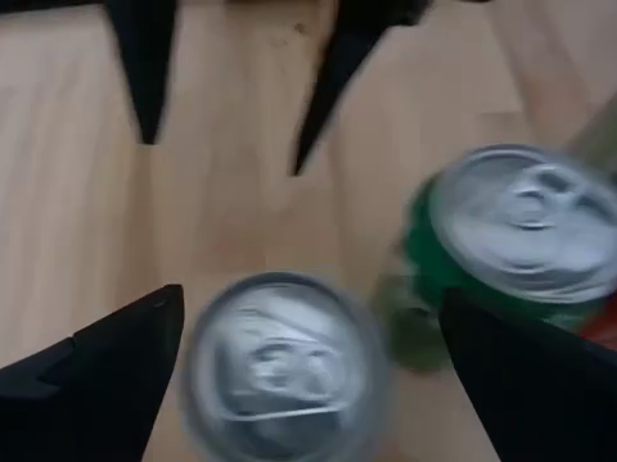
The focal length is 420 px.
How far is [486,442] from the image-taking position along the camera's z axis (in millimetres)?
212

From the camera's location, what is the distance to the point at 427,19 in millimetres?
346

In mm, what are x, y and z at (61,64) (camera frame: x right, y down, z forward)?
(-206, -139, 331)

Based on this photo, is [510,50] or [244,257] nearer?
[244,257]

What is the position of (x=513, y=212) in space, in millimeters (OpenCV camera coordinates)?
(61, -6, 128)

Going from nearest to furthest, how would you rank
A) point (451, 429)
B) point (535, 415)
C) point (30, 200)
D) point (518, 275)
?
point (535, 415) < point (518, 275) < point (451, 429) < point (30, 200)

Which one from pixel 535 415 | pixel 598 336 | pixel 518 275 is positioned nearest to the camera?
pixel 535 415

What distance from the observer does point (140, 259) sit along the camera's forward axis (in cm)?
25.5

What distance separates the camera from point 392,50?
0.331m

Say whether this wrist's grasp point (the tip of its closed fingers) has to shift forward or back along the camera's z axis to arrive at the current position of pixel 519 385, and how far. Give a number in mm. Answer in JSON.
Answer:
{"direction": "back", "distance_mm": 29}

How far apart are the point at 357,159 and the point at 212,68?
0.141 meters

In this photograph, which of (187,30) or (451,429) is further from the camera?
(187,30)

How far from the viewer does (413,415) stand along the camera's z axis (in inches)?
8.53

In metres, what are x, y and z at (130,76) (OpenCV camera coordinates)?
(-0.070, -0.061, 0.159)

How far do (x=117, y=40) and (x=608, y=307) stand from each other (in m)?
0.206

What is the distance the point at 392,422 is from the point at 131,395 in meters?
0.174

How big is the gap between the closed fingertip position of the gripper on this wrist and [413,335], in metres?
0.083

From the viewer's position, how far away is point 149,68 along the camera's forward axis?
0.161 meters

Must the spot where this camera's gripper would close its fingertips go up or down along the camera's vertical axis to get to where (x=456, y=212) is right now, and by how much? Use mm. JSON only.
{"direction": "up", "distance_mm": 26}

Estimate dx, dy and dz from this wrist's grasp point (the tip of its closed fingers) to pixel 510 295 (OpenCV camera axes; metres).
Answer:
(0.054, -0.002, 0.011)

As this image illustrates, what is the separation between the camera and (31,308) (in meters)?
0.241

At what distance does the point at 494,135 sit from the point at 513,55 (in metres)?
0.081

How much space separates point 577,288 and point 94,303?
0.787 feet

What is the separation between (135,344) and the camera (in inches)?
2.94

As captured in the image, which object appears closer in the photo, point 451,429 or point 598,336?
point 598,336

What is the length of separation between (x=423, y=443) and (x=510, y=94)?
9.62 inches

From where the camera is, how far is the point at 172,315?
0.309 feet
